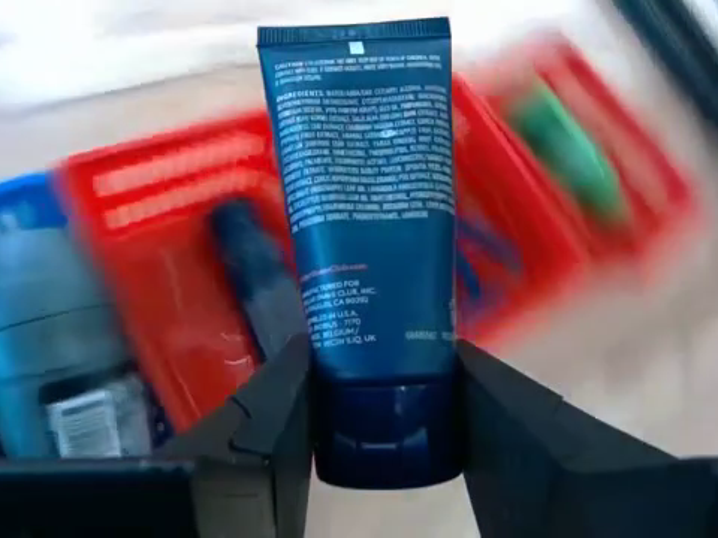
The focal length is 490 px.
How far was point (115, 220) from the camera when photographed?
24.0 cm

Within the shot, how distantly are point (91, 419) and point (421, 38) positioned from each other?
0.15 m

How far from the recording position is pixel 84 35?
11.81 inches

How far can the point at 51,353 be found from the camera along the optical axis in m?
0.15

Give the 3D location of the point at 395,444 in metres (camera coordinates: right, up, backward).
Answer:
(0.006, -0.031, -0.085)

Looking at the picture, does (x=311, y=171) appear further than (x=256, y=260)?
No

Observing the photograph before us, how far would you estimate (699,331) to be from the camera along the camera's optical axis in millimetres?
389

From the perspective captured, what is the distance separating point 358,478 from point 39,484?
0.200ft

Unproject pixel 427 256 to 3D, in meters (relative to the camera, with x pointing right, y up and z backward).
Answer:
(0.012, 0.002, -0.088)

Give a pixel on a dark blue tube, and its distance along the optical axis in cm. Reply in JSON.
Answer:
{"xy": [364, 224], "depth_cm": 8.8}

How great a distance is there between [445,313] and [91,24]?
1.091ft

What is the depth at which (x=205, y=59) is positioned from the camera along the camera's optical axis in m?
0.33

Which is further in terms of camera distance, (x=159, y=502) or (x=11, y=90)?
(x=11, y=90)

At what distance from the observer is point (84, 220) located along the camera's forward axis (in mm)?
223

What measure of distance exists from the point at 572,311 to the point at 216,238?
252mm

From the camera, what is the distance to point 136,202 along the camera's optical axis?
0.792ft

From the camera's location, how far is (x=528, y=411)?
72mm

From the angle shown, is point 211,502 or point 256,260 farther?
point 256,260
